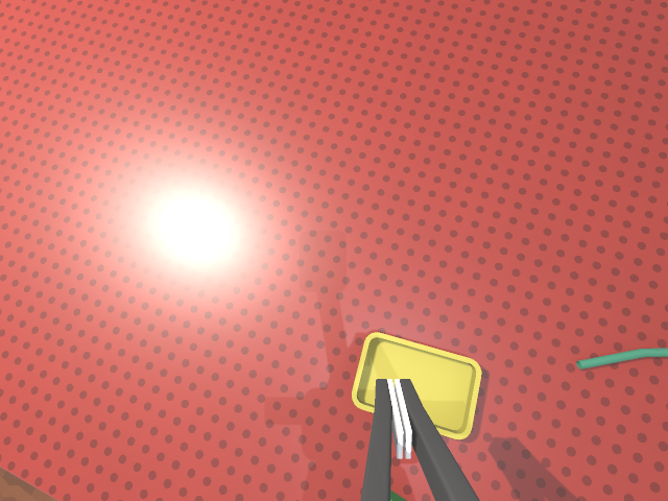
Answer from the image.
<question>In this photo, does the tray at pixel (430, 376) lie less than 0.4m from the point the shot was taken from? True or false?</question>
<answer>true</answer>
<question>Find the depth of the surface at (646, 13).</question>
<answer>roughly 33.2cm</answer>
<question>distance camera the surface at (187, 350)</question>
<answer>roughly 29.5cm</answer>
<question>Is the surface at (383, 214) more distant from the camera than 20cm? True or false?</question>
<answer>true</answer>
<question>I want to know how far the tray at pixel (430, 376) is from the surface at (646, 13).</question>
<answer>roughly 40.2cm</answer>
